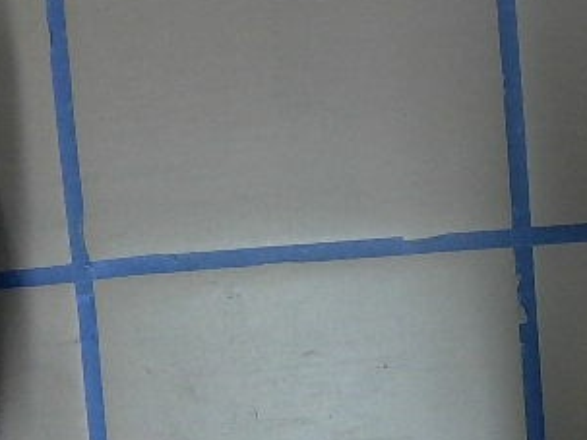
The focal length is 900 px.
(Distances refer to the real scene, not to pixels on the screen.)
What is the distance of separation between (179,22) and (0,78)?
0.102 meters

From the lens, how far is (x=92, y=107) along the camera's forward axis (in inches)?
19.92

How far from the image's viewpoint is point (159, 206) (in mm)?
501

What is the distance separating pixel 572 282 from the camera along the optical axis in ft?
1.512

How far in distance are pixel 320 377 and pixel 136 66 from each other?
0.194 meters

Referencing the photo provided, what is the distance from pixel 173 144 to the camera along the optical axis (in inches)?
19.63

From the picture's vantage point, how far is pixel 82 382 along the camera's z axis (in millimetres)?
513

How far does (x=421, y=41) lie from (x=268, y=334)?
0.580 ft

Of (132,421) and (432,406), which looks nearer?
(432,406)

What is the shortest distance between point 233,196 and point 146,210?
0.158ft

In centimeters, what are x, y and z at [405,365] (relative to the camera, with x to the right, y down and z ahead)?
(6.0, 7.8, 47.9)

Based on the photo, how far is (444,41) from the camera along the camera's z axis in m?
0.469

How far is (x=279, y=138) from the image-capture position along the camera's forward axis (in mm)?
488

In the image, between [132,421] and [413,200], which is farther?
[132,421]

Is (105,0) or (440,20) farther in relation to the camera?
(105,0)

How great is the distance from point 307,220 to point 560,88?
15.2cm

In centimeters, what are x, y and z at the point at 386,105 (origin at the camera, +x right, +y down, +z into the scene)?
(4.9, -6.1, 47.6)

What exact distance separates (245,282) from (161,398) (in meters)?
0.079

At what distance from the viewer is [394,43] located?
0.474m

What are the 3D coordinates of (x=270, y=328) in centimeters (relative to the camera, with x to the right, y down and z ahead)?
(-1.2, 5.9, 49.2)

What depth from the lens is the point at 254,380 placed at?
49.5 cm
